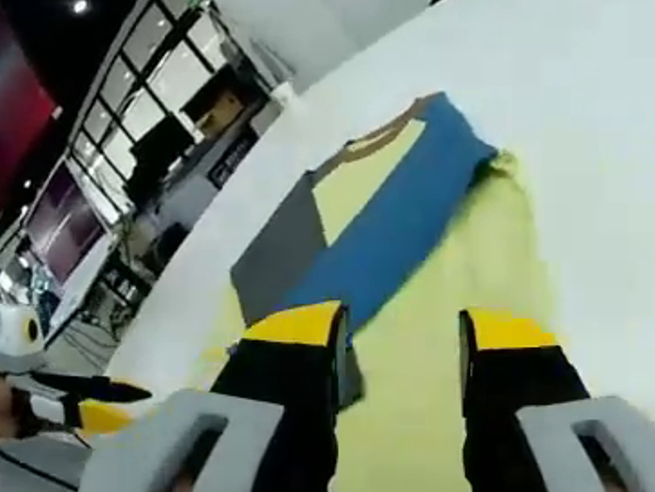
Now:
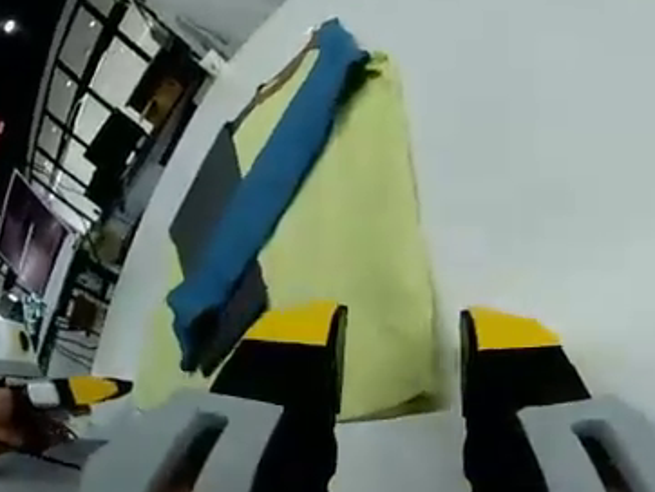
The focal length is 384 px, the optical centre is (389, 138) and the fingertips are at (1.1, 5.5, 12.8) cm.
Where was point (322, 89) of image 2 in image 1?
[436, 174]
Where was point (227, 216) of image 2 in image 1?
[307, 280]
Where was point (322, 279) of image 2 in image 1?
[427, 385]
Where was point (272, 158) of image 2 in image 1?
[368, 233]
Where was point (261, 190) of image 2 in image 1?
[353, 267]
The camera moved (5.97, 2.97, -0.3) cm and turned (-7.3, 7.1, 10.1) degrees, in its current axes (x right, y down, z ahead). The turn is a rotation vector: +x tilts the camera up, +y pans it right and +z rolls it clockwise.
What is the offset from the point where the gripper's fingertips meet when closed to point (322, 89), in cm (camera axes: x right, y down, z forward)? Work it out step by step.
Match in image 1: (436, 174)
Lens distortion: small
Corrected for the turn = (436, 174) rotated by (7.3, -7.1, -10.1) degrees = (390, 121)
Parallax in x = 390 - 322 = 68 px
Pixels from centre = 390 - 389 = 1 px
Depth = (focal length * move right - pixels from centre * move ahead) / parallax = (384 * 5.97 - 1 * (-0.3)) / 68 = (2292.48 - (-0.3)) / 68 = 2292.78 / 68 = 33.7 cm
Right of the camera = (x - centre x) * depth / focal length = (322 - 389) * 33.7 / 384 = -5.9 cm
Down from the camera = (y - centre y) * depth / focal length = (89 - 138) * 33.7 / 384 = -4.3 cm
From the fingertips = (right, down, depth) - fingertips = (-5.9, -4.3, 33.7) - (1.1, 5.5, 12.8) = (-7.0, -9.8, 20.9) cm
Between the fingers? no
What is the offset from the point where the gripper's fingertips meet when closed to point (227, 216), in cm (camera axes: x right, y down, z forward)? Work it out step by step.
Match in image 1: (307, 280)
Lens distortion: too large to triangulate
Depth by eye ≈ 33.7 cm
Right of the camera ≈ -15.4 cm
Down from the camera ≈ 7.4 cm
From the fingertips = (right, down, depth) - fingertips = (-15.4, 7.4, 33.7) - (1.1, 5.5, 12.8) = (-16.5, 1.9, 20.9) cm
Between the fingers? no
